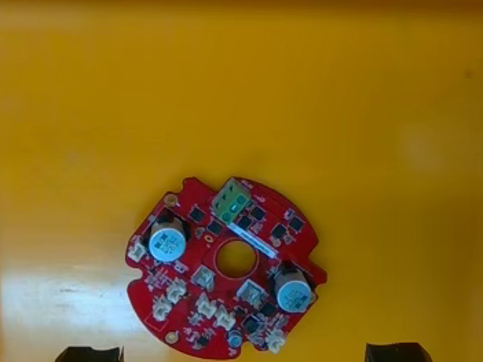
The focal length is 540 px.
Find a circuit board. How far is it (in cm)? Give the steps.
Position in the image: (224, 285)
Endpoints: (168, 345), (278, 194)
Span in the image = √((278 - 168)² + (345 - 194)²) = 187 px
True span ≈ 9.0 cm
Distance from the camera = focal length · true span / span in the image = 540 · 9.0 / 187 = 26.0 cm
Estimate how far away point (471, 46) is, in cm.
23.4
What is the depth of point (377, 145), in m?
0.247
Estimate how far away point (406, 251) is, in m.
0.264
